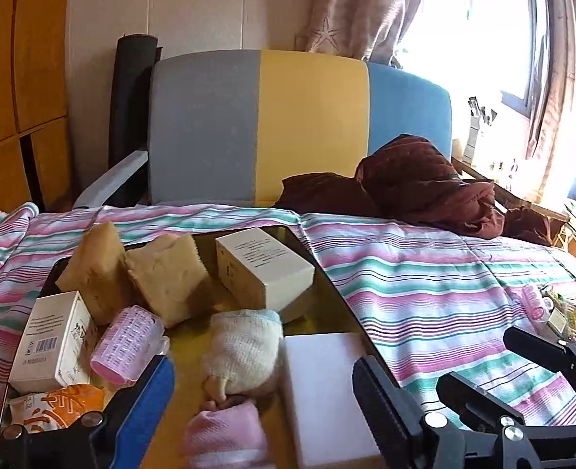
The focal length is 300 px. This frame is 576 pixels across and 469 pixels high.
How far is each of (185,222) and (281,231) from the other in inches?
6.57

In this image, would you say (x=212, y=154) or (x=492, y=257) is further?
(x=212, y=154)

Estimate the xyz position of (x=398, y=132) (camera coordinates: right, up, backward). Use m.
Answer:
(0.401, 0.377, -0.985)

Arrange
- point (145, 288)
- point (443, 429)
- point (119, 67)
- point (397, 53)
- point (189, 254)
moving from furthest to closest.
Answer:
point (397, 53) → point (119, 67) → point (189, 254) → point (145, 288) → point (443, 429)

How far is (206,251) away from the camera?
12.69 inches

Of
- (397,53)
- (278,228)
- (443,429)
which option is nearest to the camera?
(443,429)

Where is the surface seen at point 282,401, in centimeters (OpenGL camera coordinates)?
(-0.2, -11.5, -18.4)

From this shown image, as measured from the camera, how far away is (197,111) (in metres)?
0.907

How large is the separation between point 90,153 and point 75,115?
0.692ft

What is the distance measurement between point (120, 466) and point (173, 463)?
141 millimetres

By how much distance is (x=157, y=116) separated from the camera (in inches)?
35.31

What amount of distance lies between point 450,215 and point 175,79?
36.28 inches

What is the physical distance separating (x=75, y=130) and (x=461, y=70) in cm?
188.7

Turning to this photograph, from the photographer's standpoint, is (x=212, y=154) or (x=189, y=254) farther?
(x=212, y=154)

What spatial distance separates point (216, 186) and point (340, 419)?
3.009 ft

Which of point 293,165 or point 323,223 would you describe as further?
point 293,165

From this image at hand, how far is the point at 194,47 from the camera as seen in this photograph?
101.7 centimetres

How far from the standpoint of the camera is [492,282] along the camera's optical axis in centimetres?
38.8

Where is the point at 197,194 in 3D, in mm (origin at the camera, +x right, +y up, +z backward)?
(-305, 141, -987)

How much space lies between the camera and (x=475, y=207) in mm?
484

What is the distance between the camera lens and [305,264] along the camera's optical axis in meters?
0.254

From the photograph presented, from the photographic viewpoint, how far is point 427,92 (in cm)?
97.4

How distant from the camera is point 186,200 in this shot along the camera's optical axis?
988mm
